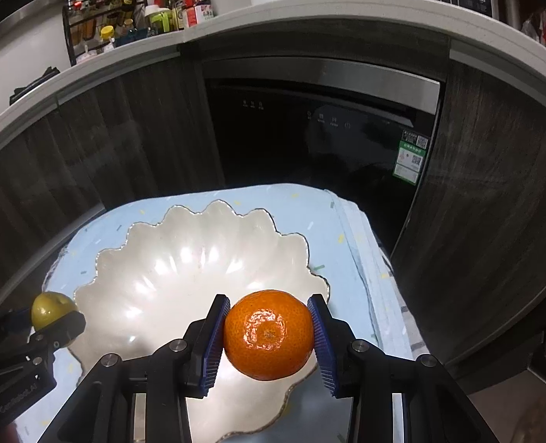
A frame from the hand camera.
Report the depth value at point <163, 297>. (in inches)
Around 10.7 in.

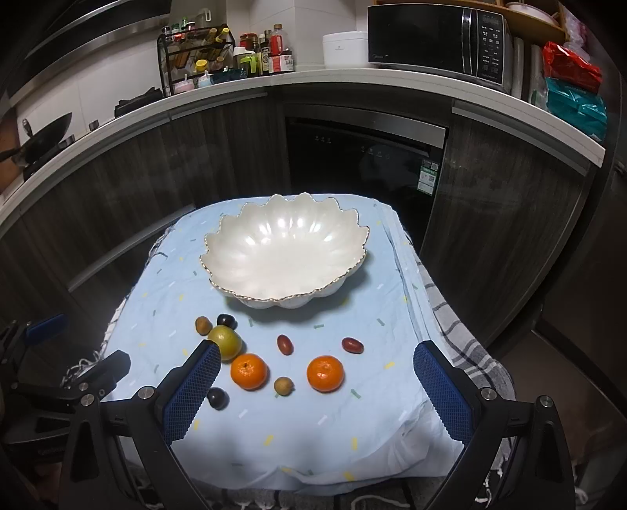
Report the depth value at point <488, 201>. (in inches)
Around 16.1 in.

